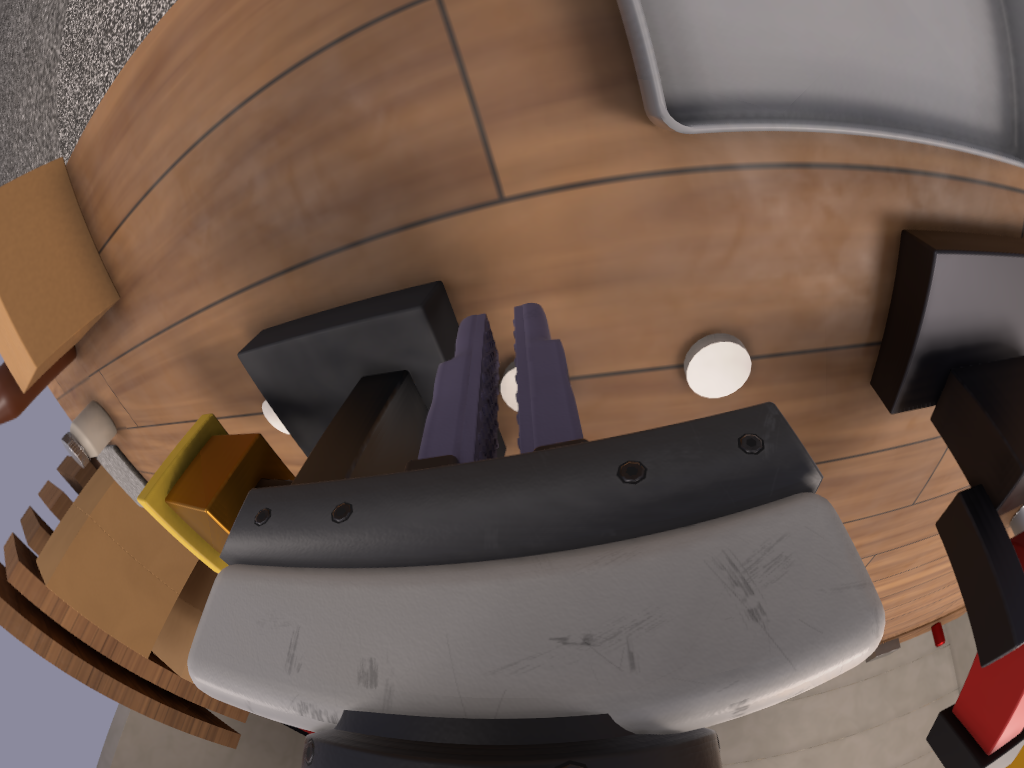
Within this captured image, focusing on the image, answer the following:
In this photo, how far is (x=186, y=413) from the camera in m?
0.321

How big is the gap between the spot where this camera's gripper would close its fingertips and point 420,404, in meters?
0.070

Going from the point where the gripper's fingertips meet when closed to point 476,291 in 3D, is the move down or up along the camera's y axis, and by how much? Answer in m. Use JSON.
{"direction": "up", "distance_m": 0.025}

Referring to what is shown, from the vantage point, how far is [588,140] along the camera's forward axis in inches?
5.49

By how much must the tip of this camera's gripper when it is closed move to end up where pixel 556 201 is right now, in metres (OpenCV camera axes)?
(0.021, -0.058, 0.007)

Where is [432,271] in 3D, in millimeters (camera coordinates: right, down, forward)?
(-39, -55, 189)

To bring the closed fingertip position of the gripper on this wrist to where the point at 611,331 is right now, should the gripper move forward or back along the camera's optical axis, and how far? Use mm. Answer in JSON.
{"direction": "forward", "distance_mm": 42}

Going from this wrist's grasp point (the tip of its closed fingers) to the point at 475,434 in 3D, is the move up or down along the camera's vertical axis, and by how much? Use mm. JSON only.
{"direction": "down", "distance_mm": 32}

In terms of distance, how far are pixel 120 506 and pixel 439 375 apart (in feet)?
7.794

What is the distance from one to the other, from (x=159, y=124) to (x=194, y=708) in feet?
14.247

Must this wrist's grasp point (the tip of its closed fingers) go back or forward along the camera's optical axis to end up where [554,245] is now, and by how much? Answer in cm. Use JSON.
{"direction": "forward", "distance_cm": 2.0}

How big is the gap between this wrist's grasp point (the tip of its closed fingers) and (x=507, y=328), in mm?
52

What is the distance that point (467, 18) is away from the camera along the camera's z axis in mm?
112

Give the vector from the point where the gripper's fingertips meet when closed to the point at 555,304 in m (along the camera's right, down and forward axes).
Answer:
(0.023, -0.018, 0.038)

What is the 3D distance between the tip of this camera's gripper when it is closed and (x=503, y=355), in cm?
6.2

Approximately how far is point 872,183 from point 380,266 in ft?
0.817

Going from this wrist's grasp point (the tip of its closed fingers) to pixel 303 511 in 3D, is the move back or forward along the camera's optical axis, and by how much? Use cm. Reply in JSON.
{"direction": "back", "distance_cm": 8.4}

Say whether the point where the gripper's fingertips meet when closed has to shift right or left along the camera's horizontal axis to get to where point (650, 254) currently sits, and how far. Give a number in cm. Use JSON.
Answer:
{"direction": "right", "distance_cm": 6.4}

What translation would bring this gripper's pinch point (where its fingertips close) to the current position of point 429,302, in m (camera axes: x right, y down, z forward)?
(-0.035, -0.017, 0.023)

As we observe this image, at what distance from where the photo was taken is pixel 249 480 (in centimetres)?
17.4
